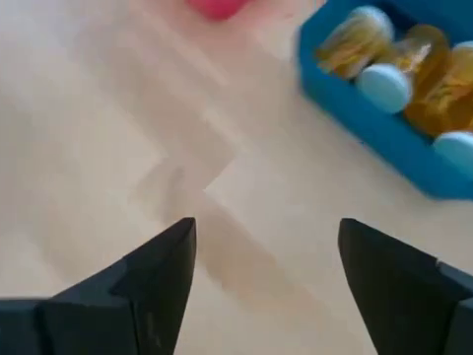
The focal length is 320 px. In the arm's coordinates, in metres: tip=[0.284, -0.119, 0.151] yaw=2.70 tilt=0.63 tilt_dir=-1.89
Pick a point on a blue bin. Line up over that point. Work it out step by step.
Blue bin: pixel (385, 138)
Spot straight below the gripper: (267, 250)
Offset right in the picture ≈ 0.089 m
Offset up in the picture ≈ 0.080 m
Picture right, in the arm's axes = (cos(yaw), sin(yaw)) = (cos(2.70), sin(2.70)) = (-0.904, 0.427)
Picture up, in the arm's axes = (-sin(yaw), cos(yaw)) = (-0.427, -0.904)
Move = offset right * picture right + offset up * picture up = 0.089 * (-0.904, 0.427) + 0.080 * (-0.427, -0.904) = (-0.115, -0.034) m
Target = tip + move = (0.284, -0.119) + (-0.115, -0.034) = (0.169, -0.153) m
Length of the move = sqrt((-0.115)^2 + (-0.034)^2) = 0.120 m
Lined up before moving (within 0.02 m)? 0.120 >= 0.02, so no
